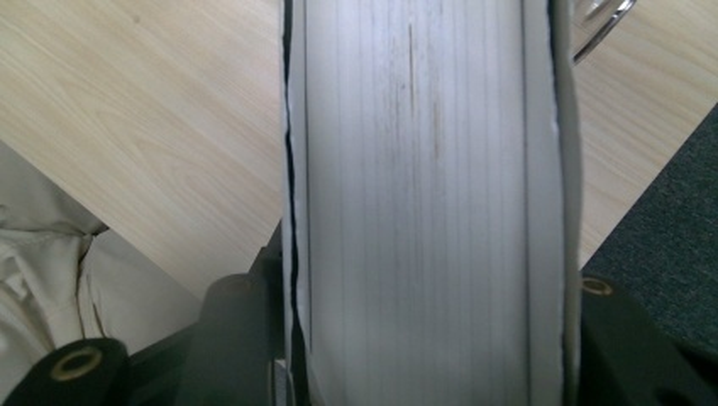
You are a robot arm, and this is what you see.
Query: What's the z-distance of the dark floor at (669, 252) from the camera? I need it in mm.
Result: 949
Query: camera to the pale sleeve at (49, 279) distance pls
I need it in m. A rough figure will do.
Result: 0.37
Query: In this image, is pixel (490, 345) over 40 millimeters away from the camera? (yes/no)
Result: Yes
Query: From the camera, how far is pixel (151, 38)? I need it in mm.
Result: 296
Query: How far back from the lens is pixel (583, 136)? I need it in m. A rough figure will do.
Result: 0.27
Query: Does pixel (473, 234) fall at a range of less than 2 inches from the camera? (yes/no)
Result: No
